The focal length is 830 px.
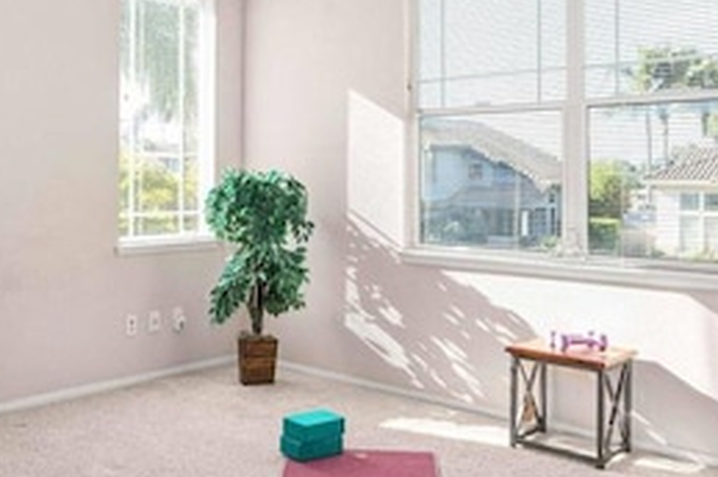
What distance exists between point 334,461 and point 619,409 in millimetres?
1382

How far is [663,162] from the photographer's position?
13.2ft

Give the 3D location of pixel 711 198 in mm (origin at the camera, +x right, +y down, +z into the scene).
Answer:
(1550, -187, 3911)

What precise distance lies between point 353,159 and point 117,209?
1459mm

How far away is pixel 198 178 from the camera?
5435 millimetres

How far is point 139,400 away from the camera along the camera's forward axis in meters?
4.57

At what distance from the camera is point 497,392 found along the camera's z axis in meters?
4.56

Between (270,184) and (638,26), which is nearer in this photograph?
(638,26)

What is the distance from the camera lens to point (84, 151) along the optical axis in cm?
461

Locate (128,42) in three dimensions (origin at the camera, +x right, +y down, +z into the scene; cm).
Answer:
(-141, -119, 490)

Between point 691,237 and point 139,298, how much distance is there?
3.03 m

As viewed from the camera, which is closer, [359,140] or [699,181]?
[699,181]

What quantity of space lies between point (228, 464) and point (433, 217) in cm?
194

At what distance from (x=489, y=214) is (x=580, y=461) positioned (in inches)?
54.5

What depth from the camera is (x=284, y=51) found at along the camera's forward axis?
17.6 feet

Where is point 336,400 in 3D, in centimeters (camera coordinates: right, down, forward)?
(-15, 92, 477)

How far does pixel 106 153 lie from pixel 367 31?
1714mm

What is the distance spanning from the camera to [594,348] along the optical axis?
13.0ft

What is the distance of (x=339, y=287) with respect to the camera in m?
5.24

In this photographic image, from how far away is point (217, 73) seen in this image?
5403mm
